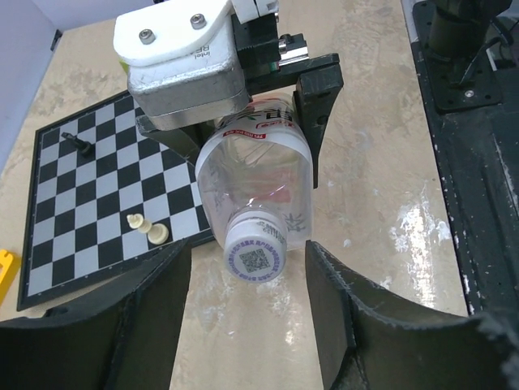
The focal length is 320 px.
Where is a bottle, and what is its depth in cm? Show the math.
Location: (253, 170)
Edges: (205, 212), (311, 171)
Apparent size = √((311 - 205)² + (212 - 171)²) = 114 px
Real size ≈ 7.0 cm
Distance = focal length · real size / apparent size = 320 · 7.0 / 114 = 19.6 cm
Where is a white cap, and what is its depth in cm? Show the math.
Location: (255, 248)
Edges: (255, 210), (255, 282)
Apparent size = 282 - 210 = 72 px
Real size ≈ 3.5 cm
Distance = focal length · real size / apparent size = 320 · 3.5 / 72 = 15.6 cm
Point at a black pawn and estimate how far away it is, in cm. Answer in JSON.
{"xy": [85, 148], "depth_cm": 48.9}
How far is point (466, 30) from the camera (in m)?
0.362
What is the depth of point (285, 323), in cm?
33.6
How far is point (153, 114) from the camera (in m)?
0.124
